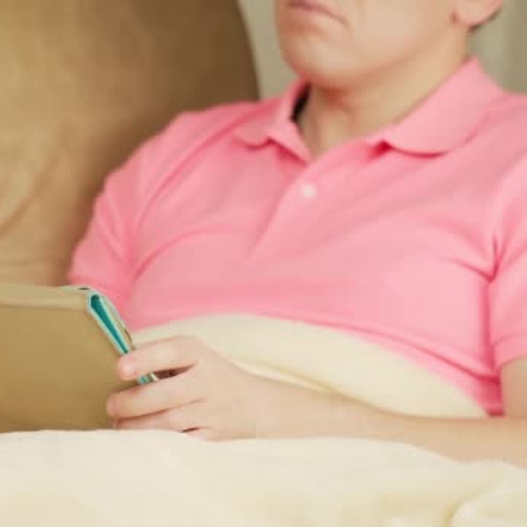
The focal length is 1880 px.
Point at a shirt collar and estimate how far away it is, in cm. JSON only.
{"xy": [402, 136], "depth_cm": 151.3}
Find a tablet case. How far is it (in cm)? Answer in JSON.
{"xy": [5, 349], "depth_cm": 126.8}
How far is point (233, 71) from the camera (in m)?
1.888
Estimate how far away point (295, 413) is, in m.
1.330
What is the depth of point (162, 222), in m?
1.637
